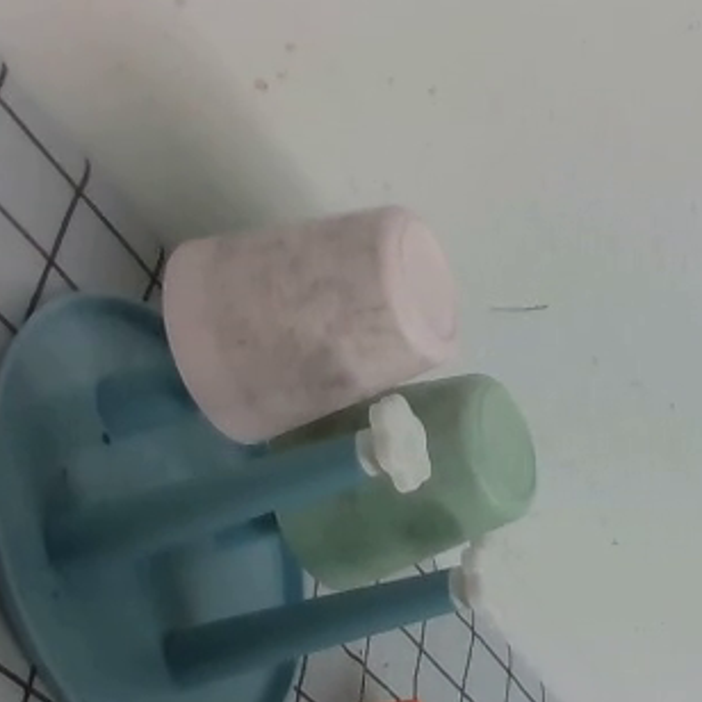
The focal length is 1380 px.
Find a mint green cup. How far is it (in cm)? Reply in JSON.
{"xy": [472, 463], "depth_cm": 51.5}
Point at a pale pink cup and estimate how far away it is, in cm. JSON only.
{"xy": [301, 320], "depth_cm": 48.1}
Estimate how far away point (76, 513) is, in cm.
49.5
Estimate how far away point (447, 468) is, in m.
0.513
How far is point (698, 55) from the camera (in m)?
0.539
